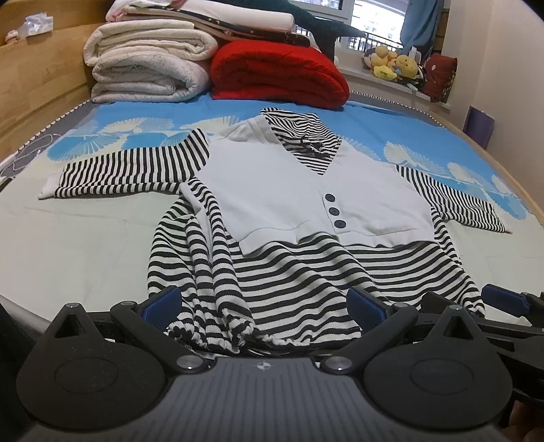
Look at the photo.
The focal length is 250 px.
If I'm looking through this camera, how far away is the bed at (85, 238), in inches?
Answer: about 13 in
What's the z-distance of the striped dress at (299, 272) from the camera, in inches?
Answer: about 13 in
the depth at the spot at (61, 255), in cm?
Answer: about 30 cm
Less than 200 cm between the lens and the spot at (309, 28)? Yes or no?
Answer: yes
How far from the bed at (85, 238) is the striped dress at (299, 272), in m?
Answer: about 0.34 m
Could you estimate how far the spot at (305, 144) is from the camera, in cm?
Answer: about 59 cm
